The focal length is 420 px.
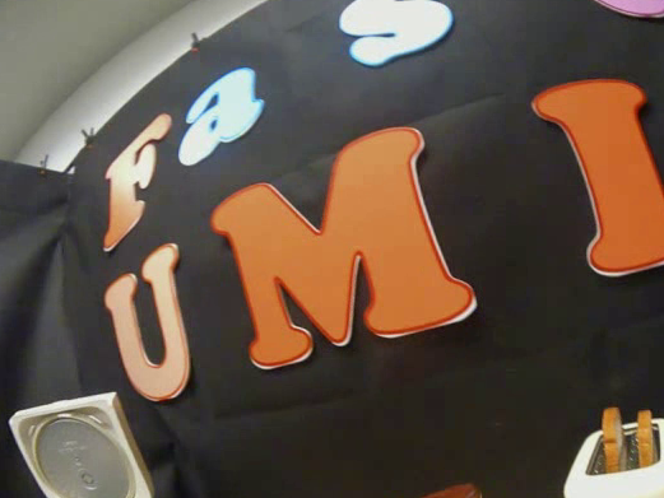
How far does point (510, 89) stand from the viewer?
49.1 cm

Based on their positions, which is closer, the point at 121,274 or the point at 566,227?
the point at 566,227

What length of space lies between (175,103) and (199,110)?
0.418 feet

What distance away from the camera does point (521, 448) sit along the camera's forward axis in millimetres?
436

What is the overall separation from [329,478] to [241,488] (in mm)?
199

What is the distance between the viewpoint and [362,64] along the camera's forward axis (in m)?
0.610

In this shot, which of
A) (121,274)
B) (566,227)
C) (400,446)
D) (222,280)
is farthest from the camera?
(121,274)

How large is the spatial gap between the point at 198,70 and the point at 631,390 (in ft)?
3.565

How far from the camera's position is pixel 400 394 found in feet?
1.666

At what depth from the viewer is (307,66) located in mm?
666

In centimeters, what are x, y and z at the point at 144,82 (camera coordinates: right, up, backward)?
(-58.7, 58.7, -103.6)

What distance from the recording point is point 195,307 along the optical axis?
67.4cm

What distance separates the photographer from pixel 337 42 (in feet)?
2.142

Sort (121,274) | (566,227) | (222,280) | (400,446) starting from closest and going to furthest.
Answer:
(566,227) → (400,446) → (222,280) → (121,274)

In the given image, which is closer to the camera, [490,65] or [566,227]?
[566,227]

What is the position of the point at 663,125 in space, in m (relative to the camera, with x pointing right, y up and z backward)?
(0.412, 0.219, -0.388)

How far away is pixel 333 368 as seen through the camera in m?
0.550

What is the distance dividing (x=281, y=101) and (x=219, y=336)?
0.458m

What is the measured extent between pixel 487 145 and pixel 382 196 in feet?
0.521

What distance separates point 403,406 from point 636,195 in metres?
0.445

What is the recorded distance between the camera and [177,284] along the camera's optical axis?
2.311 feet

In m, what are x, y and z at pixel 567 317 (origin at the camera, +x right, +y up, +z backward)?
(0.283, -0.087, -0.427)

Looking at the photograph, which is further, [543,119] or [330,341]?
[330,341]
